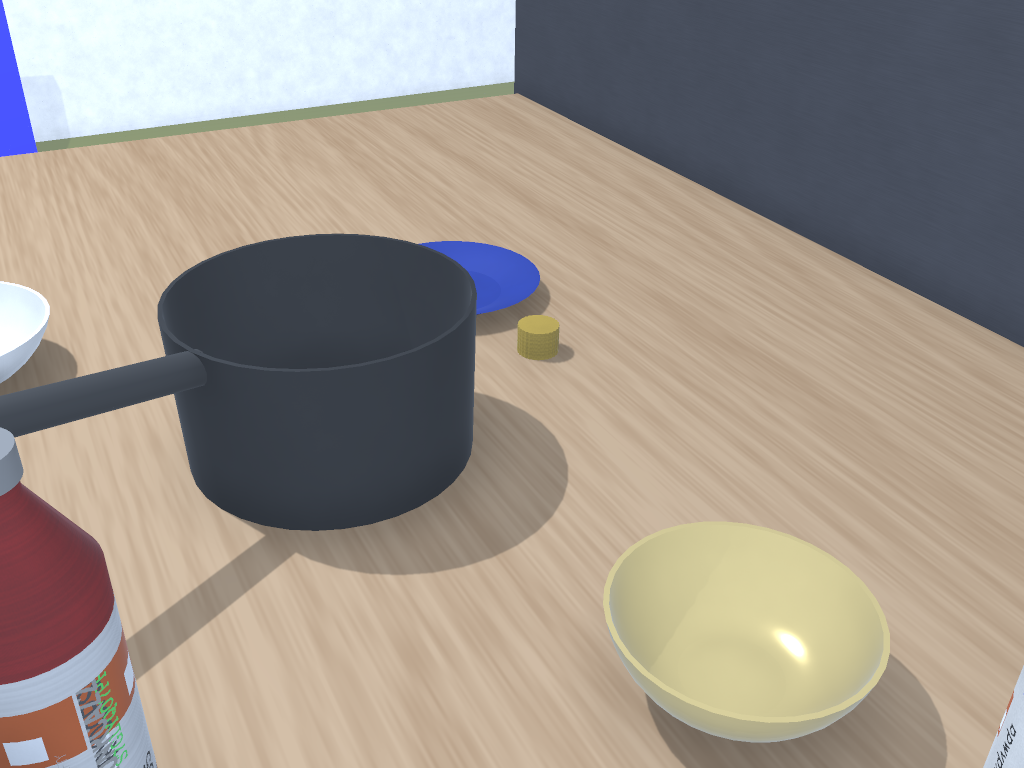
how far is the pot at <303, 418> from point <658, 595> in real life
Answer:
The distance is about 22.2 cm.
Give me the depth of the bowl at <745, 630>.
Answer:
Close to 53.7 cm.
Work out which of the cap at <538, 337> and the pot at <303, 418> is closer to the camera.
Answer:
The nearer one is the pot.
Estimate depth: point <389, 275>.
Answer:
Roughly 72.7 cm.
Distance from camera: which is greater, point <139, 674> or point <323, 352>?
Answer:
My answer is point <323, 352>.
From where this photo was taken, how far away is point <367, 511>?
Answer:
Maybe 61.1 cm.
